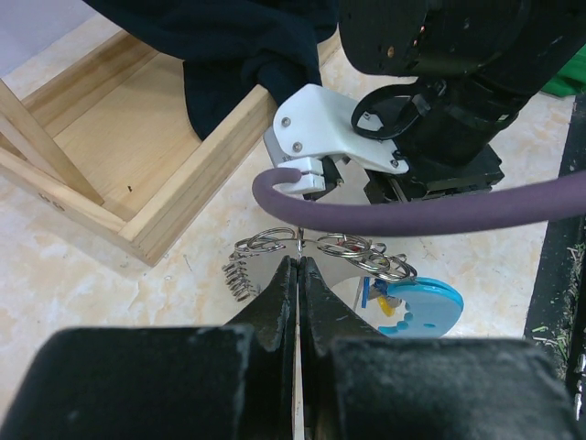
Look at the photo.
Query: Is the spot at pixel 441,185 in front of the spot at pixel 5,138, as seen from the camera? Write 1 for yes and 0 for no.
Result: 1
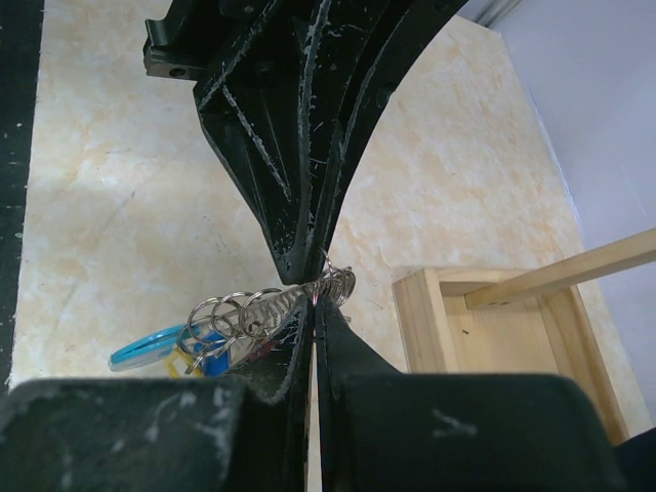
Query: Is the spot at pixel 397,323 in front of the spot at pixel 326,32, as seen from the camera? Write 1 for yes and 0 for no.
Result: 0
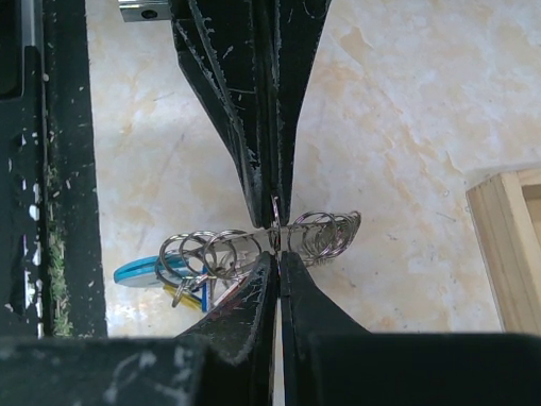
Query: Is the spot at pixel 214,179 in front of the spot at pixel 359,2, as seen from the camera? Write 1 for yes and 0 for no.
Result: 1
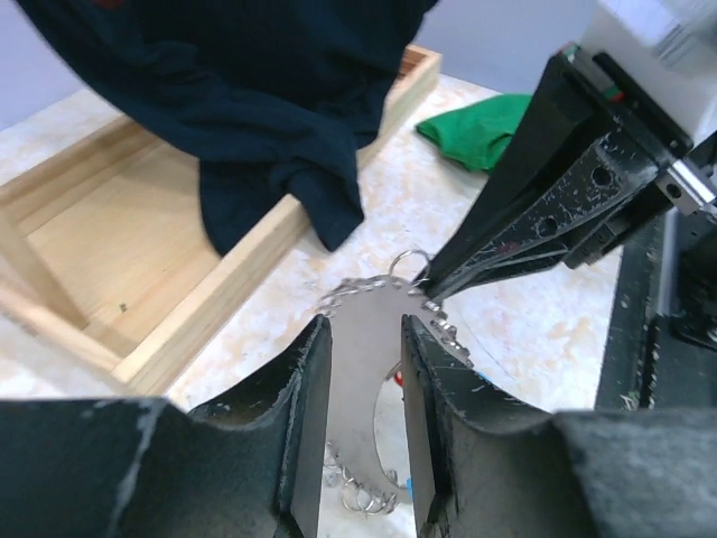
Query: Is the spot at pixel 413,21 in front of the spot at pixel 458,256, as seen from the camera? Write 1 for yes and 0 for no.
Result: 0
